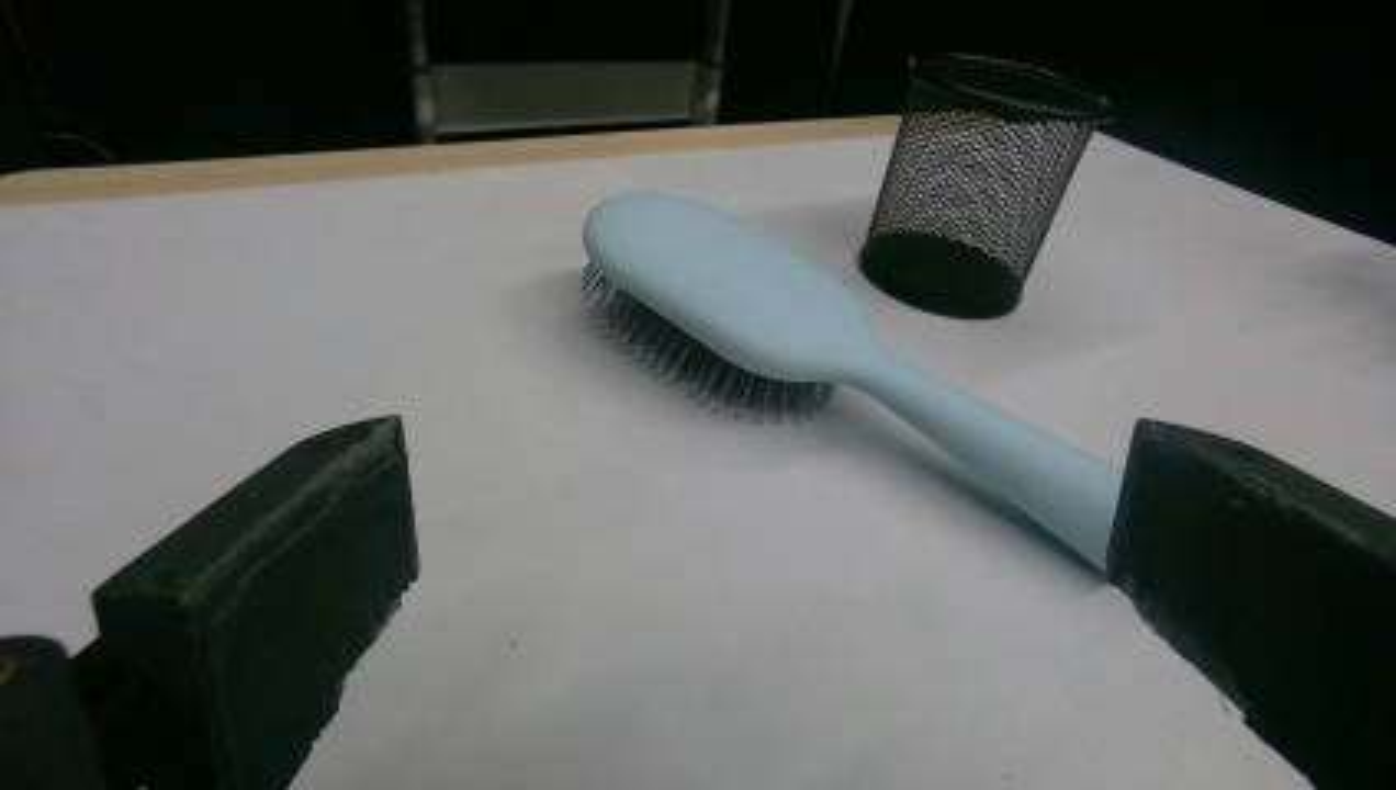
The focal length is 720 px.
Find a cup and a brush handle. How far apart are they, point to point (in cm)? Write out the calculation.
Cup: pixel (1002, 120), depth ≈ 28.4 cm
Brush handle: pixel (1038, 469), depth ≈ 21.9 cm
Gap in the image plane ≈ 13.4 cm
Depth gap = 28.4 − 21.9 = 6.5 cm
Distance = √(gap in the image plane² + depth gap²) = √(13.4² + 6.5²) = 14.9 cm
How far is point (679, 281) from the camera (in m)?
0.25
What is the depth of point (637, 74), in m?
1.84
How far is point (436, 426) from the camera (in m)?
0.23
